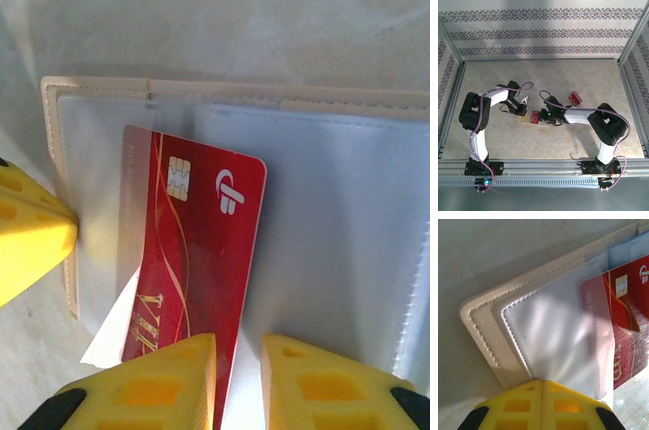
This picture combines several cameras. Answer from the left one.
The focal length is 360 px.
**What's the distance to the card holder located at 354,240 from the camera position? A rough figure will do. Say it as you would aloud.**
seventy-four millimetres

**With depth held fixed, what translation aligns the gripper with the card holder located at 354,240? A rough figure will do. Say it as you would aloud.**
twenty-four millimetres to the right; thirty-six millimetres up

